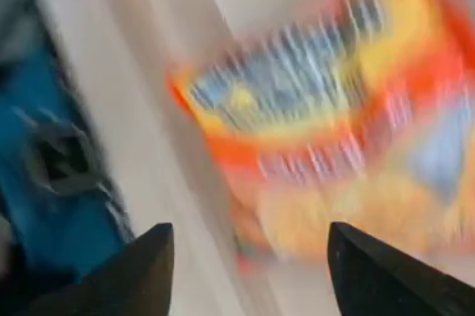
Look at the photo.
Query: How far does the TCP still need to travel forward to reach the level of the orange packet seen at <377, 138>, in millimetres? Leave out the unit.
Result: 61
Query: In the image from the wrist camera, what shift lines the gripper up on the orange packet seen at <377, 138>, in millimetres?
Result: right by 48 and up by 12
